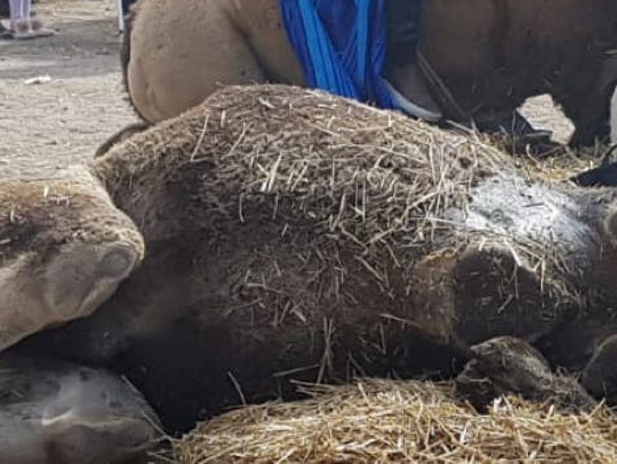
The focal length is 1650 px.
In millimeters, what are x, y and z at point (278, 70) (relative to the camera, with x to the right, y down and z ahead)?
(-138, -750, 7753)

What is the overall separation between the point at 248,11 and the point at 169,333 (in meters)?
3.63

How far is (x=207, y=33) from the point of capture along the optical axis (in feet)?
25.1

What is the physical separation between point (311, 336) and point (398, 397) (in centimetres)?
33

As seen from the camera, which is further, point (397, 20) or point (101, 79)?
point (101, 79)

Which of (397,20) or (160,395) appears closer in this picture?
(160,395)

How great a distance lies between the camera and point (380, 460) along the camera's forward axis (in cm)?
365

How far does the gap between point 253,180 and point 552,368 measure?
0.91 meters

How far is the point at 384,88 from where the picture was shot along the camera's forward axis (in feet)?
24.8

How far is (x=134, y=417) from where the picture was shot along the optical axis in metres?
4.06

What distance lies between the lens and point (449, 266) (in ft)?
13.3

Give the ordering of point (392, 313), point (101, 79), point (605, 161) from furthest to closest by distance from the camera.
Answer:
point (101, 79)
point (605, 161)
point (392, 313)

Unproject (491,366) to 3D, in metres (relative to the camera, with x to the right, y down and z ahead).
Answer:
(0.44, 0.32, 3.95)

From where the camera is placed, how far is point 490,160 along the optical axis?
4460mm

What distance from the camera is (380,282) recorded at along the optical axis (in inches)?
162

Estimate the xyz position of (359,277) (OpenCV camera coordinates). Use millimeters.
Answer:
(128, 113, 4130)

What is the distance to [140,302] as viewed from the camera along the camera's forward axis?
13.9 feet

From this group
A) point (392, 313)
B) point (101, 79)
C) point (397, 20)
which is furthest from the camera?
point (101, 79)

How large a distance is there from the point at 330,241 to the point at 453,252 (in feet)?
1.04

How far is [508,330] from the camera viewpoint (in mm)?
4063

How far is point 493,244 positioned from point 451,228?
131mm

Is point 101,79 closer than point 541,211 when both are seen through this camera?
No

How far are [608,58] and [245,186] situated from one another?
13.1 ft
